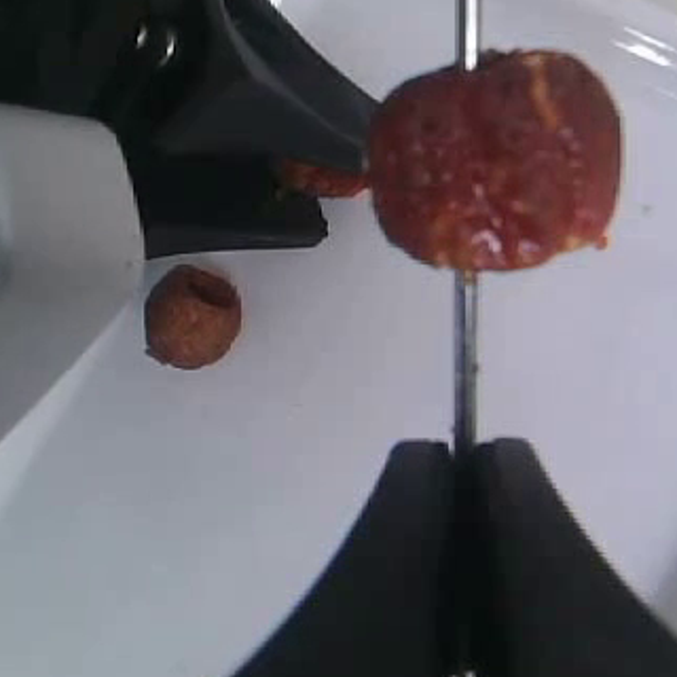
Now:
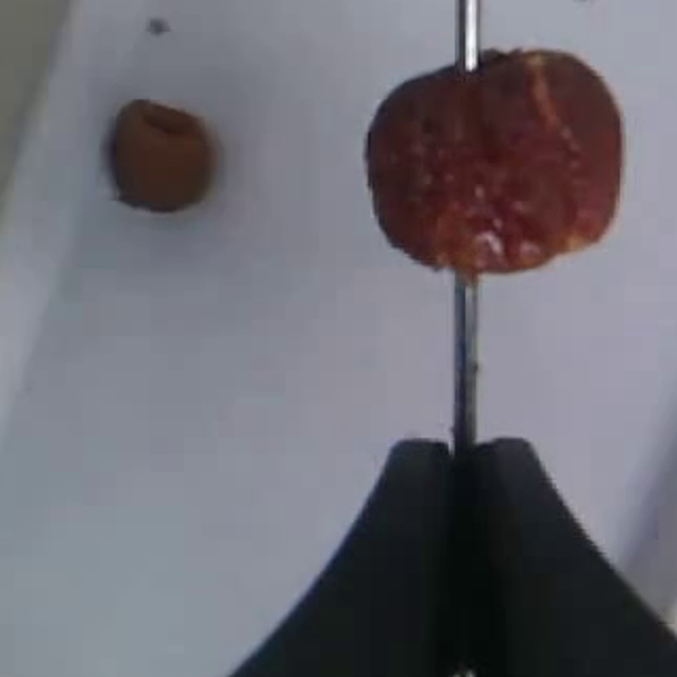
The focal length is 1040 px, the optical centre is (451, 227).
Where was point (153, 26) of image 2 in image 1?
hidden
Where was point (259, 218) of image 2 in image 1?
[275, 386]
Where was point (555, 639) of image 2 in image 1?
on the gripper
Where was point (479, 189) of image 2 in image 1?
moved
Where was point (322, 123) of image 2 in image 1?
[347, 309]
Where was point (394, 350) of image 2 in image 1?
hidden
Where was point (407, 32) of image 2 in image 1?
hidden
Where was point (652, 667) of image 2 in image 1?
on the gripper
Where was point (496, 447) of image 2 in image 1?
on the gripper
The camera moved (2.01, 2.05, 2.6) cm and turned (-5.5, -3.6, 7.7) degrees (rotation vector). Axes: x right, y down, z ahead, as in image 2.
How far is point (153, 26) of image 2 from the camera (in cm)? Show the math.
In image 1: hidden, so can't triangulate
Depth by eye ≈ 25.6 cm
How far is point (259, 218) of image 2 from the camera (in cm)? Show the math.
In image 1: (275, 386)
Lens distortion: small
Without the rotation = (275, 386) rotated by (5.5, 3.6, -7.7) degrees = (359, 302)
Disparity in x = 359 - 259 = 100 px
Pixels from centre = 359 - 451 = -92 px
Depth = (focal length × move right - pixels from centre × move ahead) / disparity = (1040 × 2.01 - (-92) × 2.6) / 100 = (2090.4 - (-239.2)) / 100 = 2329.6 / 100 = 23.3 cm
